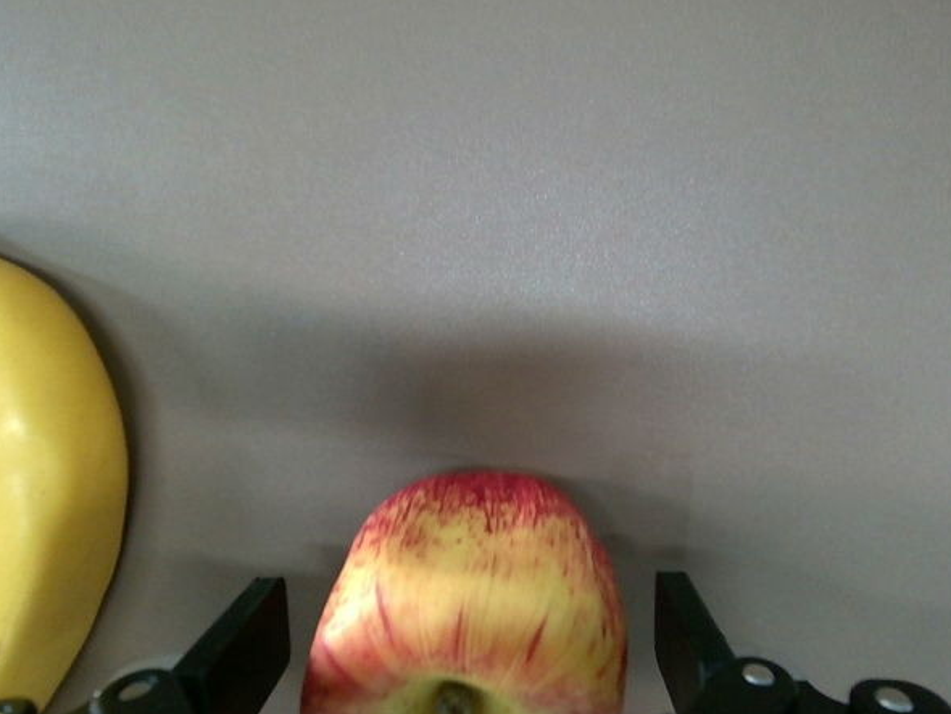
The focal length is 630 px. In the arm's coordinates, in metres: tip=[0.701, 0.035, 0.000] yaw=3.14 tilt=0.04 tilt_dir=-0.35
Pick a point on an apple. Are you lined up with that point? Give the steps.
Apple: at (471, 618)
Spot straight below the gripper: (475, 588)
Error right in the image ≈ 0.004 m
Error up in the image ≈ 0.014 m, ignoring height (the point only appears below the landing spot because of the viewpoint)
Image right, in the arm's axes = (cos(yaw), sin(yaw)) = (cos(3.14), sin(3.14)) = (-1.000, 0.002)
Image up, in the arm's axes = (-sin(yaw), cos(yaw)) = (-0.002, -1.000)
Move = error right × image right + error up × image up = 0.004 × (-1.000, 0.002) + 0.014 × (-0.002, -1.000) = (-0.004, -0.014) m
Target = tip + move = (0.701, 0.035) + (-0.004, -0.014) = (0.697, 0.021) m
Distance to move = √((-0.004)² + (-0.014)²) = 0.015 m
Lined up (within 0.02 m)? 0.015 < 0.02, so yes
